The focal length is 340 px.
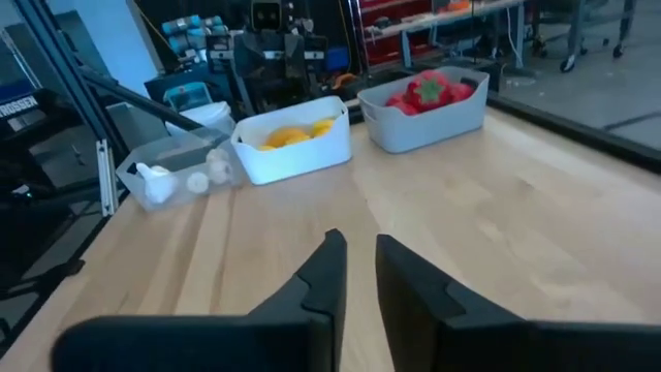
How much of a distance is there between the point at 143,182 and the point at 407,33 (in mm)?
3244

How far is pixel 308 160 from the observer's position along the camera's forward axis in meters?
0.548

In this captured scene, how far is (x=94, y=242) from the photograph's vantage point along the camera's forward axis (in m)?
0.516

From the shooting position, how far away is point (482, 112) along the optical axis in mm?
545

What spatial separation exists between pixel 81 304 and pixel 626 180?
0.636m

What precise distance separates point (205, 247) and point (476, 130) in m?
0.461

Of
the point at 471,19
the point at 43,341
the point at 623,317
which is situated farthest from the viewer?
the point at 471,19

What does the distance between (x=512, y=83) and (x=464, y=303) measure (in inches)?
145.90

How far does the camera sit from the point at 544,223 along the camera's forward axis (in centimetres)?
33.5

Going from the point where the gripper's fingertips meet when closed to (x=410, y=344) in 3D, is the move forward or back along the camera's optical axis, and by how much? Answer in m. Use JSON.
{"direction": "back", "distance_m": 0.035}

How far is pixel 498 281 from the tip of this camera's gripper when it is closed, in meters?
0.232

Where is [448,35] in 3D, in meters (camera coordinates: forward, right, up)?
(3.451, 1.205, 1.568)

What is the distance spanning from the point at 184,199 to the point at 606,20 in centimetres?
458.4

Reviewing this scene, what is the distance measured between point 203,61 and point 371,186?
96.73 inches

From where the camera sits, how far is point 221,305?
0.337 meters

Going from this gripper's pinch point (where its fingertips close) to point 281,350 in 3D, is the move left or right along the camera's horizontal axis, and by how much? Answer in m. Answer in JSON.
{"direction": "left", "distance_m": 0.016}

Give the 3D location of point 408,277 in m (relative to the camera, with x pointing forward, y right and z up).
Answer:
(0.075, 0.017, -0.020)

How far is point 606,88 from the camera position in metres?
2.626

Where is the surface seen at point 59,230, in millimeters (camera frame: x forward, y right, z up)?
(2418, -1995, -321)

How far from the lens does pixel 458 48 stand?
3.510 m

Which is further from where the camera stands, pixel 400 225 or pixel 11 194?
pixel 11 194

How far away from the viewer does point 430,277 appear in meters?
0.074

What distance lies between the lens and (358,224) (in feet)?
1.327

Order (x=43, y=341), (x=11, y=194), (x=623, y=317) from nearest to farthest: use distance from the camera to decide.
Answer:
(x=623, y=317)
(x=43, y=341)
(x=11, y=194)

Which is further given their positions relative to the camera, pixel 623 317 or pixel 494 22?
pixel 494 22

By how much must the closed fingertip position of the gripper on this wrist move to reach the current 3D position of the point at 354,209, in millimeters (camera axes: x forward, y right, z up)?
(327, 18, -10)

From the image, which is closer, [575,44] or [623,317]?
[623,317]
